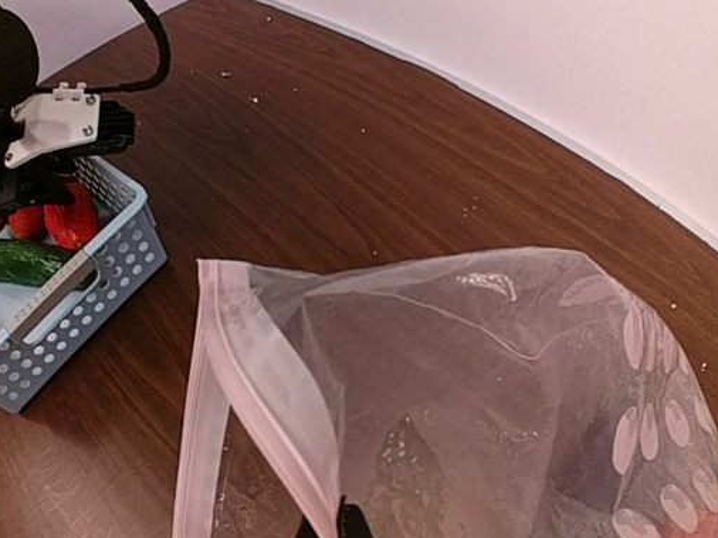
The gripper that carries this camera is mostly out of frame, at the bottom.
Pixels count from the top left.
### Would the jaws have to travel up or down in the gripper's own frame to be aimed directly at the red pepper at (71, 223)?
down

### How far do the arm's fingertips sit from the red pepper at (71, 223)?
approximately 15.0 in

